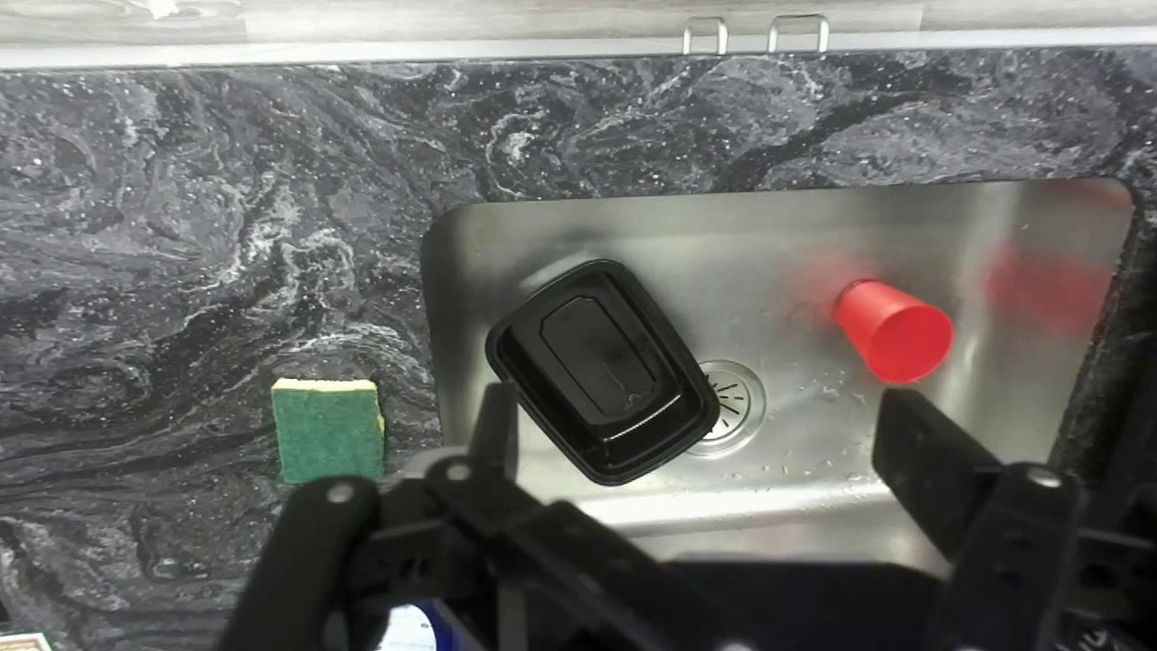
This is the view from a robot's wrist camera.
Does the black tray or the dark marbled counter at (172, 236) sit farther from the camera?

The black tray

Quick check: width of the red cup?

0.074 m

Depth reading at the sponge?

0.473 m

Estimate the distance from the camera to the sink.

0.600 m

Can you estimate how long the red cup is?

0.106 m

